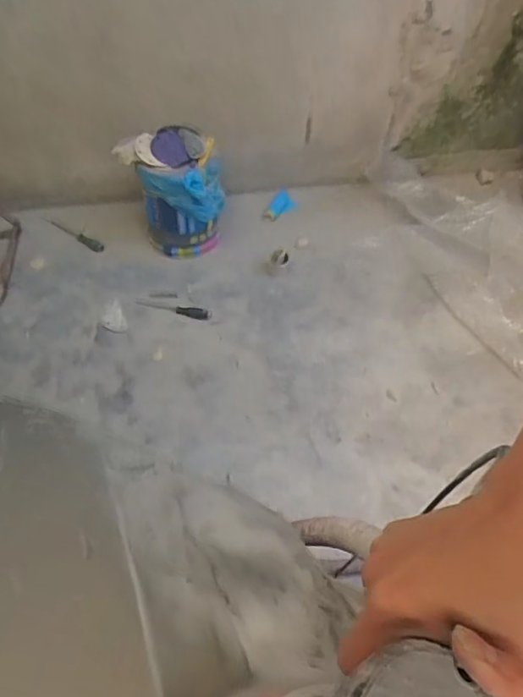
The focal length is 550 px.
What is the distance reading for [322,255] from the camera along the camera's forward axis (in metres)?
1.95

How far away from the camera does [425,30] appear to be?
68.12 inches

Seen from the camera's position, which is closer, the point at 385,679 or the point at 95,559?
the point at 385,679

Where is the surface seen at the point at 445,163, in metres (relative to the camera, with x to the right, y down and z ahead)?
(0.724, -0.727, 2.166)

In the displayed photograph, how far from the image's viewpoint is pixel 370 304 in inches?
70.54

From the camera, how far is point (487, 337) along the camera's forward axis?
1.71 metres

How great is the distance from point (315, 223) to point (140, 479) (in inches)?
65.33

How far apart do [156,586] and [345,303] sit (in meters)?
1.46

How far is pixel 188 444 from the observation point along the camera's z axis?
150.5 cm

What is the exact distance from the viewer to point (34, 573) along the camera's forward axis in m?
0.39

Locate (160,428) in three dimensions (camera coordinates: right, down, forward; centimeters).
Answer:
(-27.9, 22.1, 152.0)

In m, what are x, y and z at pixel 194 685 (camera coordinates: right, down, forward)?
(-0.044, 0.219, 0.358)

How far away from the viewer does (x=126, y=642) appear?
371 mm

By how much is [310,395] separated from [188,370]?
0.36 m

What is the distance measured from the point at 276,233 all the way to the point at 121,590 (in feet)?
5.69

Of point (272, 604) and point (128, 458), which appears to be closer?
point (272, 604)

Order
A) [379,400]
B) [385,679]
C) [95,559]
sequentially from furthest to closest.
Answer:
[379,400] > [95,559] > [385,679]

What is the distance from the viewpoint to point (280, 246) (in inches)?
79.24

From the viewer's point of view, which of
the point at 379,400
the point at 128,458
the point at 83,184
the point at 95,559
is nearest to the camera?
the point at 95,559

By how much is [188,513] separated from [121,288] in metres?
1.52

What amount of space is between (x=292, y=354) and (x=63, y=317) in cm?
73.4

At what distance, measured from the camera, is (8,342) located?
1.62 meters

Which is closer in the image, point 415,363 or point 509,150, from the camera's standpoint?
point 415,363
